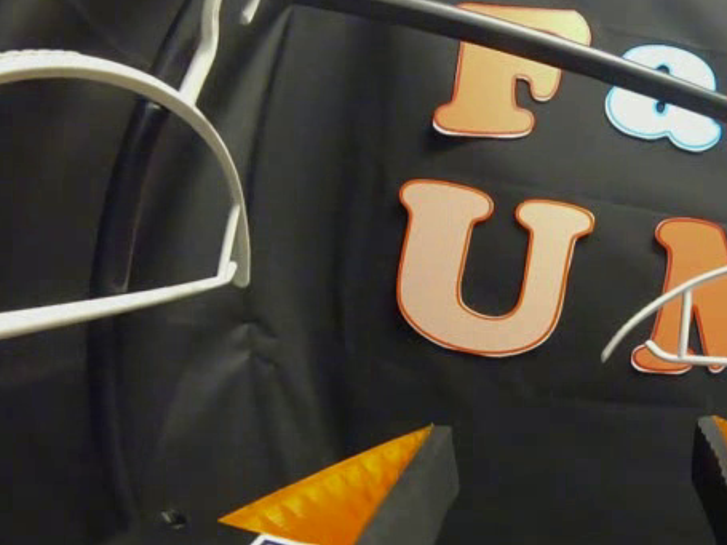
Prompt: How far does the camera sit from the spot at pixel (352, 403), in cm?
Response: approx. 91.1 cm

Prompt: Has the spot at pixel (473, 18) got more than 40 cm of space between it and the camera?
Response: no

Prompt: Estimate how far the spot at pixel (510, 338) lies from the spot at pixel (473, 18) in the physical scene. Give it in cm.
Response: approx. 66.9 cm

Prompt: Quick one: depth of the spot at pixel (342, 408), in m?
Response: approx. 0.920 m

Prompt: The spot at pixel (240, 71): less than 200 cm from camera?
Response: yes

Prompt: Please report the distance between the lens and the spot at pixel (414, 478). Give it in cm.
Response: approx. 12.6 cm

